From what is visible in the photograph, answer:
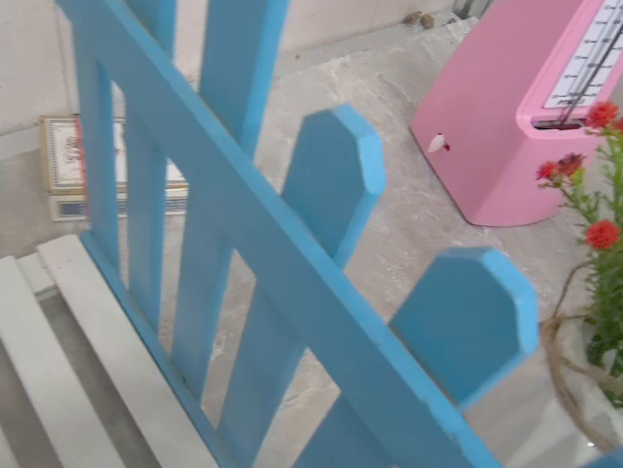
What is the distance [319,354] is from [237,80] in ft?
0.202

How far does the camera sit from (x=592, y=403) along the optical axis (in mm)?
190

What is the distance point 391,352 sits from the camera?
0.295ft

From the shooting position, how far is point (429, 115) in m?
0.382

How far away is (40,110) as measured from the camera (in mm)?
318

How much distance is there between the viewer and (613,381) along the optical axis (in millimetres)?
180

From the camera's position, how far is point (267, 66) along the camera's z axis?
0.117m

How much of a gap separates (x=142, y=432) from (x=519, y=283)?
164mm

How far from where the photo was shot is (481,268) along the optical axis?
0.081 m

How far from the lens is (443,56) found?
49.1 centimetres

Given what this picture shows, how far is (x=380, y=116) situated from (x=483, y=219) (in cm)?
11.1

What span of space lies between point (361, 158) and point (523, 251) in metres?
0.292

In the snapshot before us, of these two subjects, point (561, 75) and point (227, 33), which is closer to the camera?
point (227, 33)

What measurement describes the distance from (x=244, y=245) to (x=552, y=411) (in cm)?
15.8

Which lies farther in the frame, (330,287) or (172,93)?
(172,93)

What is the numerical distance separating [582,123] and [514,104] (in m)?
0.068

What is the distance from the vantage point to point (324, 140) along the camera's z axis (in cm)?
9.9

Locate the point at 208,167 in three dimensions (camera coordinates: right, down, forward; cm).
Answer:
(-2.4, -1.4, 11.8)

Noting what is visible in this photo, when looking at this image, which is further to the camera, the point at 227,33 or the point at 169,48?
the point at 169,48

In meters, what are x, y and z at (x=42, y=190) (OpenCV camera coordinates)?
(-0.148, -0.021, 0.280)

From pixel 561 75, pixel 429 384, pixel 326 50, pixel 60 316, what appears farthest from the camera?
pixel 326 50

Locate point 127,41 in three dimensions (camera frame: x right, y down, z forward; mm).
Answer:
(-45, -43, 130)

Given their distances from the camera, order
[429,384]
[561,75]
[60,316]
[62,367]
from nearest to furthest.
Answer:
[429,384] < [62,367] < [60,316] < [561,75]
